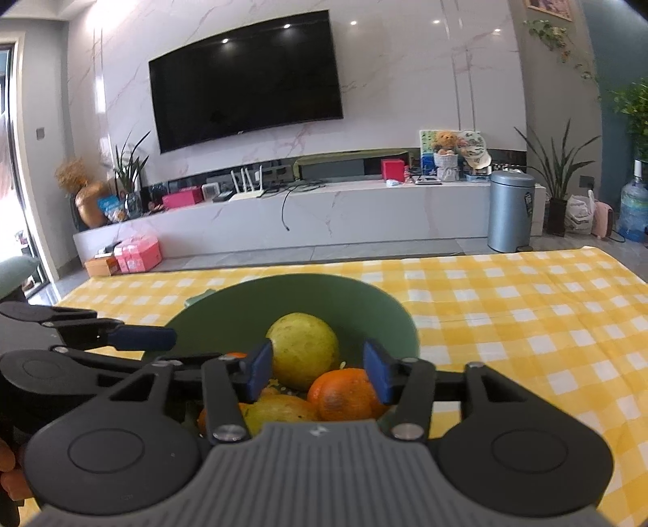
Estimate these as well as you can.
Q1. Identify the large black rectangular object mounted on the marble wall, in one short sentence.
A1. It is a flat-screen television.

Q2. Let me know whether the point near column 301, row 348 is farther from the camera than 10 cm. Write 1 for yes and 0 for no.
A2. 1

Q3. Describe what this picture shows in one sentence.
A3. A black gripper with blue-tipped fingers reaches toward a green bowl of fruit on a checked tablecloth, with a living room and a wall-mounted TV behind it.

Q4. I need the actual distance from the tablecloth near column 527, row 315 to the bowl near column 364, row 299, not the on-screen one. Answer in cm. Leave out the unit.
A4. 21.5

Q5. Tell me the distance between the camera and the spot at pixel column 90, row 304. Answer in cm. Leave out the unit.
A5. 46.3

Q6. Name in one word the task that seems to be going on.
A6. Grasping

